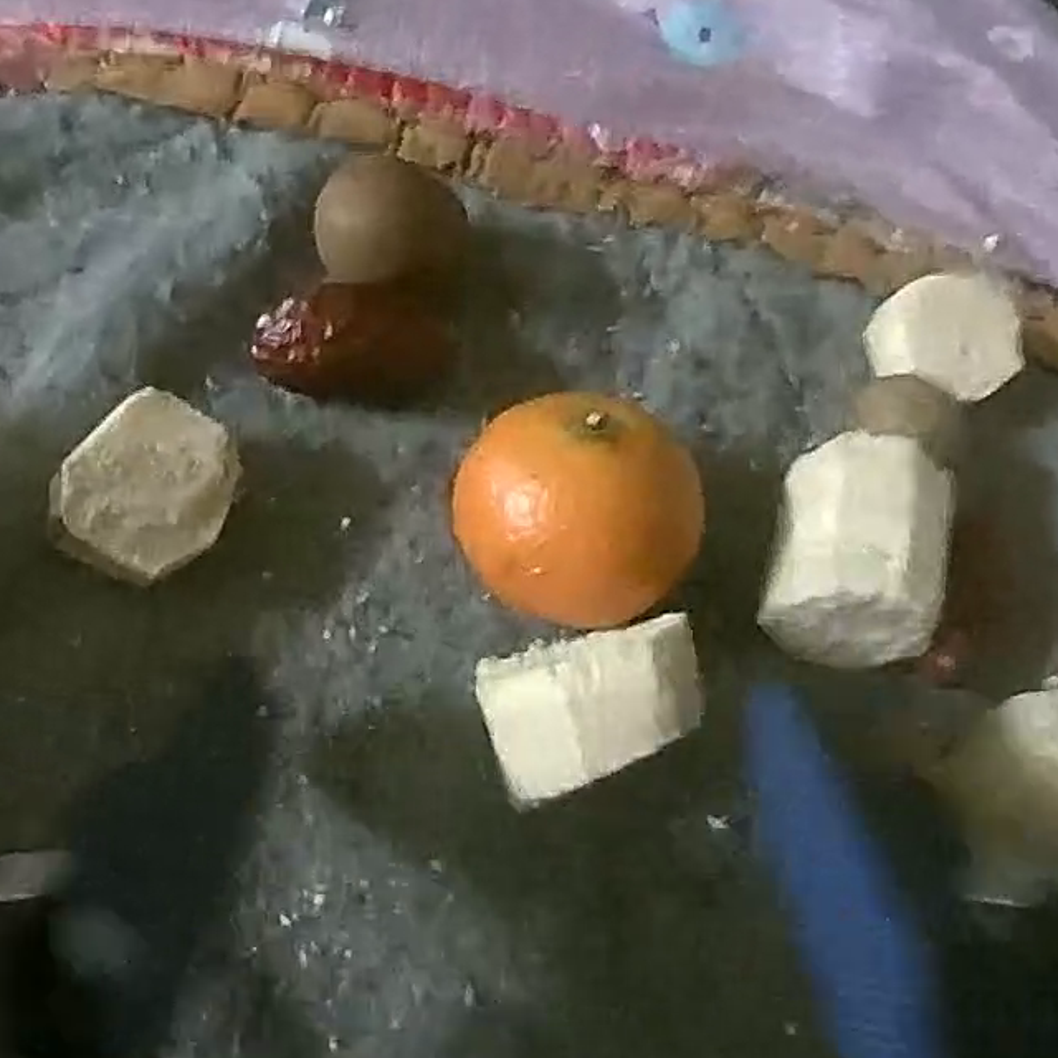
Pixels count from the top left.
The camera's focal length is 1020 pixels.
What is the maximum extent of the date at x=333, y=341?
0.031 m

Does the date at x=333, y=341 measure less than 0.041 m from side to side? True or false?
true

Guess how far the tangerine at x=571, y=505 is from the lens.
0.127 m

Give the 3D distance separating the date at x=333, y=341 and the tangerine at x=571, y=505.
0.045 m

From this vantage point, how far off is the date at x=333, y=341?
0.147 m

